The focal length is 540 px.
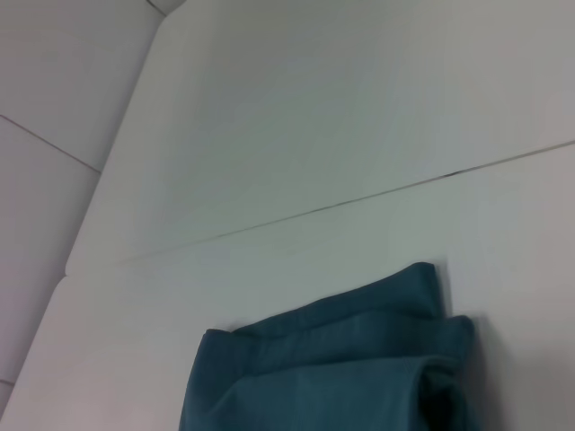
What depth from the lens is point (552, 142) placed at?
379mm

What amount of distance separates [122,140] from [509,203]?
0.769 meters

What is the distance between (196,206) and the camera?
687mm

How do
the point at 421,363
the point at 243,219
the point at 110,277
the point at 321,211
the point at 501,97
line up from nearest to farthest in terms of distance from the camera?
1. the point at 421,363
2. the point at 501,97
3. the point at 321,211
4. the point at 243,219
5. the point at 110,277

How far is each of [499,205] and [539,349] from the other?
4.21 inches

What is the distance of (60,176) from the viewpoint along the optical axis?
92.8cm

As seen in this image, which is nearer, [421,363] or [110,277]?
[421,363]

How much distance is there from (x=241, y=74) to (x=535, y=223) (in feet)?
1.692

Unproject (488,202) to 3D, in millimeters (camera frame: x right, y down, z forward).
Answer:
(140, -11, 392)

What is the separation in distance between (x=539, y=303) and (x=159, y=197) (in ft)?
1.839

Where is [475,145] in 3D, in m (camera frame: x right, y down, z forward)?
(0.142, -0.056, 0.424)

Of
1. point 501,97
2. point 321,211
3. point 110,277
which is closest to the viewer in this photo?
point 501,97

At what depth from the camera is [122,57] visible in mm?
1060

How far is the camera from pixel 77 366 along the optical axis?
2.322 feet

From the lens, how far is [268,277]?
0.525m

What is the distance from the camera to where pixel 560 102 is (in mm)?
390

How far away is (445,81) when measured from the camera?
48.1cm

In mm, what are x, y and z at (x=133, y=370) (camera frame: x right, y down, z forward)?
(-178, 171, 613)

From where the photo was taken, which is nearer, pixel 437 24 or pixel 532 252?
pixel 532 252

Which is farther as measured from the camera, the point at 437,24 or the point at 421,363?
the point at 437,24

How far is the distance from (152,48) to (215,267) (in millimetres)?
673

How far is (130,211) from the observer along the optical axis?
819 mm

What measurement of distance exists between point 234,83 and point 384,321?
48.4 centimetres
